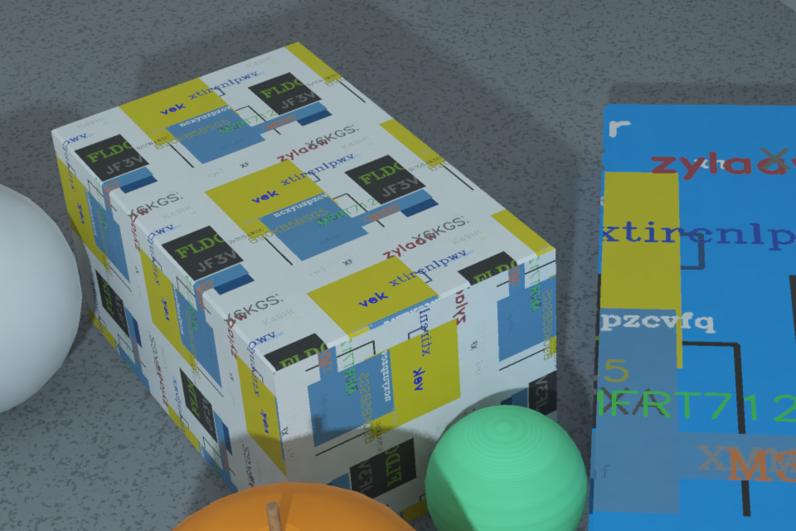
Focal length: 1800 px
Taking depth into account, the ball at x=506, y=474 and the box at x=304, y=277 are 7 cm apart.
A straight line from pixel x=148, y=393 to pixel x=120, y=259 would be 5 cm long.
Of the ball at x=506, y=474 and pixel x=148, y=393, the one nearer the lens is the ball at x=506, y=474.
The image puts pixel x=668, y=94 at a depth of 62 cm.
